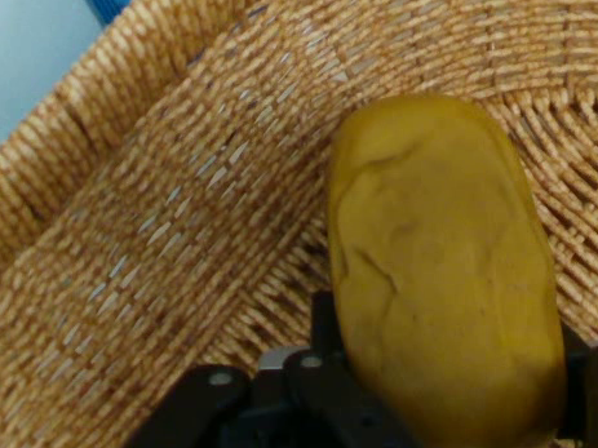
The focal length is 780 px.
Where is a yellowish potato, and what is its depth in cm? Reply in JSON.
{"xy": [443, 319], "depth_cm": 15.3}
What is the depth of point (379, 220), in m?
0.164
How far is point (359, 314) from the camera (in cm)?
15.9
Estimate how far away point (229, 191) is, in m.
0.214
